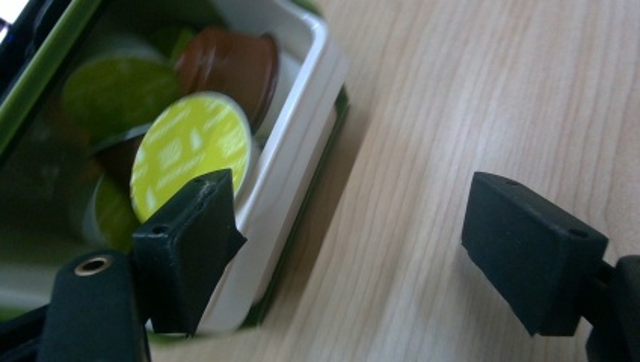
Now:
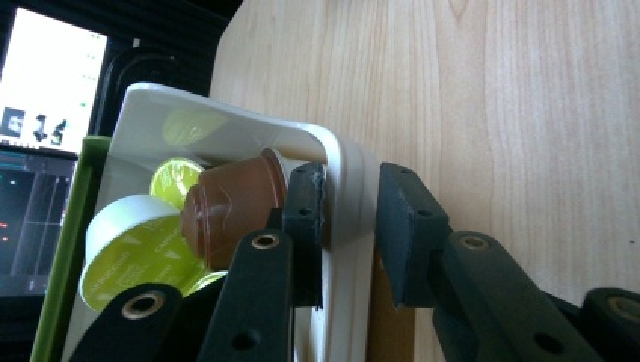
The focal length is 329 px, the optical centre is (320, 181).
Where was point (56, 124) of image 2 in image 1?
out of view
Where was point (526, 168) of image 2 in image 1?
out of view
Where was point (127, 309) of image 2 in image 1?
on the gripper
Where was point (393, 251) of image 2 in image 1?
on the gripper
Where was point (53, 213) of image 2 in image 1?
out of view
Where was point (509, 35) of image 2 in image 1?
out of view
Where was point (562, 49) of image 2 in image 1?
out of view
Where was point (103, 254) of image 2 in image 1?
moved
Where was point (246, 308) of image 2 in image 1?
on the gripper
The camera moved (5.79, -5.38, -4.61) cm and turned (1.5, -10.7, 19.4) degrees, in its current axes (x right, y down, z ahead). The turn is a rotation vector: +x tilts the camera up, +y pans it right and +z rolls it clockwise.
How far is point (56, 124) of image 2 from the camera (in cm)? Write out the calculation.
Match in image 1: out of view, so can't triangulate
Depth by eye ≈ 130.6 cm
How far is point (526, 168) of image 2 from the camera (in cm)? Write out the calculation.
Match in image 1: out of view, so can't triangulate
Depth by eye ≈ 10.9 cm
